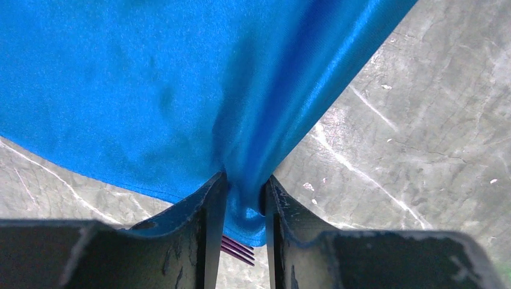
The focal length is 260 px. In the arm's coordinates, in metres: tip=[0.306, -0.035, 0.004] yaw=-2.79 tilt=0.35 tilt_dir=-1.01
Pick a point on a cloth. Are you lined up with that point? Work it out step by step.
Cloth: at (164, 91)
Where the gripper would land: (244, 176)
Offset right in the picture ≈ -0.039 m
Offset up in the picture ≈ 0.048 m
Picture right, in the arm's axes = (cos(yaw), sin(yaw)) = (cos(-2.79), sin(-2.79)) = (-0.939, -0.344)
Picture up, in the arm's axes = (-sin(yaw), cos(yaw)) = (0.344, -0.939)
Move = offset right · picture right + offset up · picture up = -0.039 · (-0.939, -0.344) + 0.048 · (0.344, -0.939) = (0.053, -0.032) m
Target = tip + move = (0.306, -0.035) + (0.053, -0.032) = (0.359, -0.067) m
Length of the move = √(0.053² + (-0.032)²) = 0.062 m
Lined up (within 0.02 m)? 0.062 ≥ 0.02, so no
